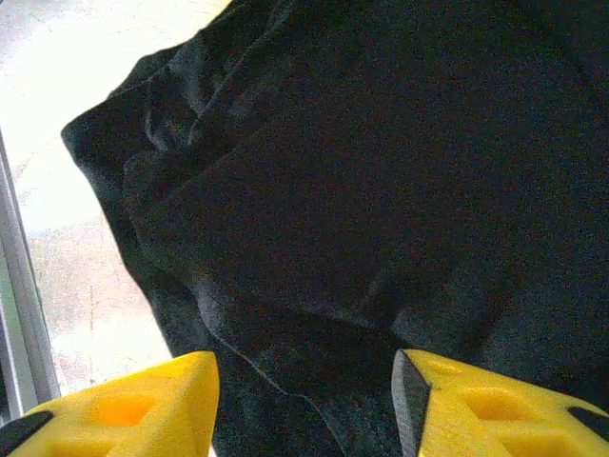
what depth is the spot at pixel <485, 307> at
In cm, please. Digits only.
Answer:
12.8
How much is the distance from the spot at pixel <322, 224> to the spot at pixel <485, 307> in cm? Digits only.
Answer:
6.9
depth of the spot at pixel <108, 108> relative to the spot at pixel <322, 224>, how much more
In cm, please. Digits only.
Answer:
7.7
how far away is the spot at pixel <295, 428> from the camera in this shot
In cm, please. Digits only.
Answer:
14.7
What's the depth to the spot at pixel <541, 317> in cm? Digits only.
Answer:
12.0
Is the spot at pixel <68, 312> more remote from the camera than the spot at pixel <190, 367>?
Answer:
Yep
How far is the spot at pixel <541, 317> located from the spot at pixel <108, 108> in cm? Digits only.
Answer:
25.3
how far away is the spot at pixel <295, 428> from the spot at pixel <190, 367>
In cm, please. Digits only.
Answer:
8.6
